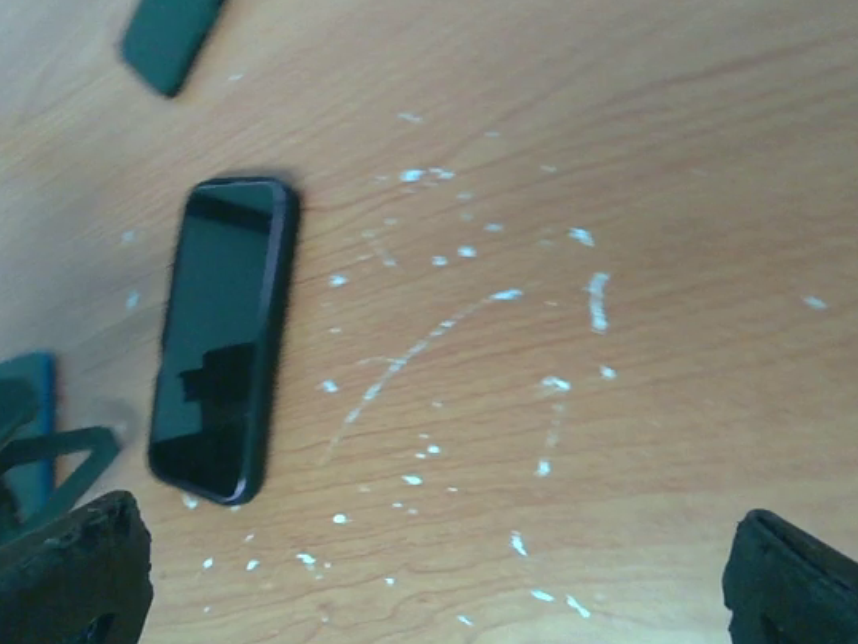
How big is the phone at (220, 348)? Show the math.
Physical size ~ 14.9 cm
Endpoints: (200, 494), (244, 178)
Size in the image = sqrt((244 - 200)**2 + (494 - 178)**2) = 319 px
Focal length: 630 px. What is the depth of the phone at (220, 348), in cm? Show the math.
Distance from the camera = focal length * physical size / size in the image = 630 * 14.9 / 319 = 29.4 cm
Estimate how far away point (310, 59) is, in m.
0.299
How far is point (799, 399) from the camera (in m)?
0.180
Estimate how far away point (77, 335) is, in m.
0.378
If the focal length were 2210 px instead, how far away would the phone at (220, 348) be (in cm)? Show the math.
Distance from the camera = focal length * physical size / size in the image = 2210 * 14.9 / 319 = 103.2 cm
